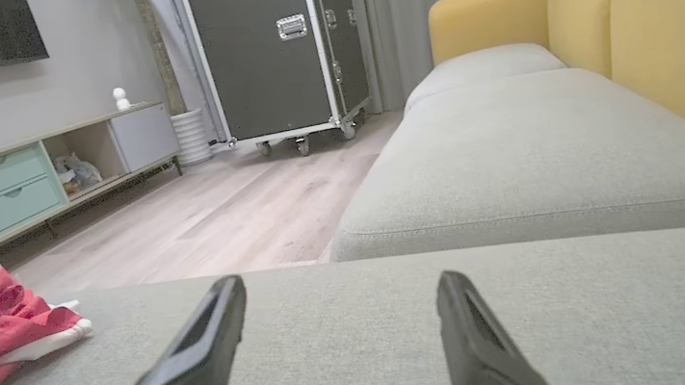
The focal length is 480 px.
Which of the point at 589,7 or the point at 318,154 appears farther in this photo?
the point at 318,154

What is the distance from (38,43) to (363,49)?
207.2cm

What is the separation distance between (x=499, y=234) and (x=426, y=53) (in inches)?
125.51

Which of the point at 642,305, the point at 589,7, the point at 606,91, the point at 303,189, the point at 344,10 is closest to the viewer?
the point at 642,305

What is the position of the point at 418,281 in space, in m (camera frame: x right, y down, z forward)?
(0.063, 0.075, 0.392)

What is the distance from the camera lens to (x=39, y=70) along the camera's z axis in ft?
8.80

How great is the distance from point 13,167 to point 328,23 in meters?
1.73

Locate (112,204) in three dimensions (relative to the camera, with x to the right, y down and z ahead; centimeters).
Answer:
(-138.0, 7.3, 283.1)

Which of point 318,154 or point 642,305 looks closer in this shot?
point 642,305

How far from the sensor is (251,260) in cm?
153.0

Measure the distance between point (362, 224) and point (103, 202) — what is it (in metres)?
2.72

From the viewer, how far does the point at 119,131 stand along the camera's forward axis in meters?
2.71

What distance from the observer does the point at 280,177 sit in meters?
2.48

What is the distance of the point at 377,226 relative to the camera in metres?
0.66

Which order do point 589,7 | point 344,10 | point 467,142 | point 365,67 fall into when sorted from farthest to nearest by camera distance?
point 365,67 → point 344,10 → point 589,7 → point 467,142

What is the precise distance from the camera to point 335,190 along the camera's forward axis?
2056 mm

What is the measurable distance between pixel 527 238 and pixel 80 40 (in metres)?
3.18

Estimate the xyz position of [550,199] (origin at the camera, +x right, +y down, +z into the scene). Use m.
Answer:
(0.257, 0.010, 0.594)

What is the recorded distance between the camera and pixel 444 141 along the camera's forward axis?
0.88 meters

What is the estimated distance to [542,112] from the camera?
930 millimetres

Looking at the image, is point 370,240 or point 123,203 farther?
point 123,203

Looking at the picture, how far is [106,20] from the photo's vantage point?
321.6cm

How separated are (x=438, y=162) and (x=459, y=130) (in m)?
0.18
